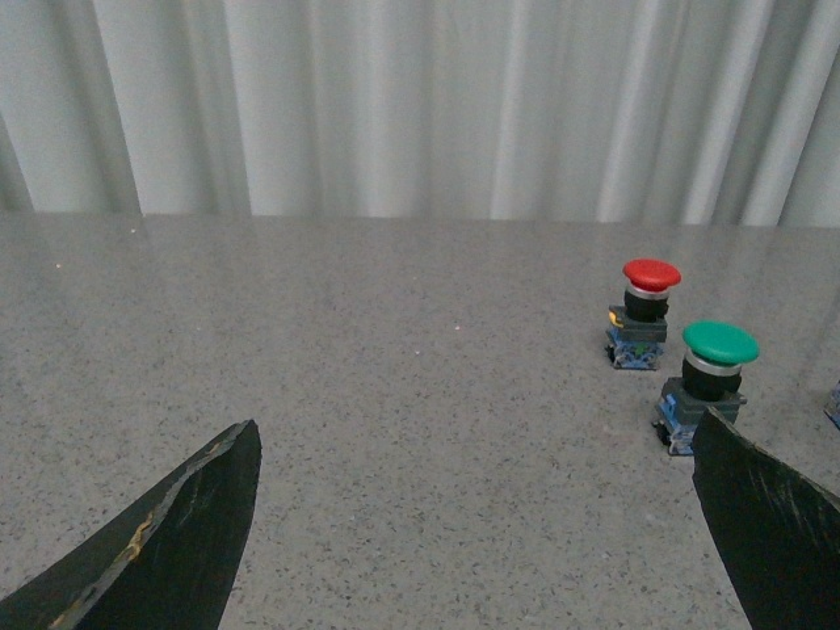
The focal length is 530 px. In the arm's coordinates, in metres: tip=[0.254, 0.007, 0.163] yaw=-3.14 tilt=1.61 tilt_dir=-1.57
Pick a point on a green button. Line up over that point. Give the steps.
Green button: at (718, 341)
Spot straight below the gripper: below the image
Error right in the image ≈ 0.157 m
Error up in the image ≈ 0.169 m
Image right, in the arm's axes = (cos(yaw), sin(yaw)) = (cos(-3.14), sin(-3.14)) = (-1.000, -0.002)
Image up, in the arm's axes = (-sin(yaw), cos(yaw)) = (0.002, -1.000)
Move = error right · image right + error up · image up = 0.157 · (-1.000, -0.002) + 0.169 · (0.002, -1.000) = (-0.157, -0.169) m
Goal = tip + move = (0.254, 0.007) + (-0.157, -0.169) = (0.097, -0.162) m
Length of the move = √((-0.157)² + (-0.169)²) = 0.231 m
Lined up before the move (within 0.02 m)? 0.231 ≥ 0.02, so no
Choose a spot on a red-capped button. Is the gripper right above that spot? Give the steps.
Red-capped button: at (651, 274)
Spot straight below the gripper: below the image
Error right in the image ≈ 0.151 m
Error up in the image ≈ 0.251 m
Image right, in the arm's axes = (cos(yaw), sin(yaw)) = (cos(-3.14), sin(-3.14)) = (-1.000, -0.002)
Image up, in the arm's axes = (-sin(yaw), cos(yaw)) = (0.002, -1.000)
Move = error right · image right + error up · image up = 0.151 · (-1.000, -0.002) + 0.251 · (0.002, -1.000) = (-0.150, -0.251) m
Goal = tip + move = (0.254, 0.007) + (-0.150, -0.251) = (0.104, -0.244) m
Length of the move = √((-0.150)² + (-0.251)²) = 0.292 m
Lined up (within 0.02 m)? 0.292 ≥ 0.02, so no
